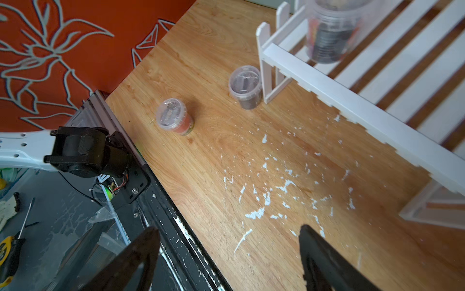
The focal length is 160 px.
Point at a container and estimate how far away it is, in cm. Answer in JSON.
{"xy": [244, 84], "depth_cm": 32.7}
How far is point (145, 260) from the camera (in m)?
0.083
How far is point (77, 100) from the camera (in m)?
0.554
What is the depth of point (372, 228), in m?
0.251
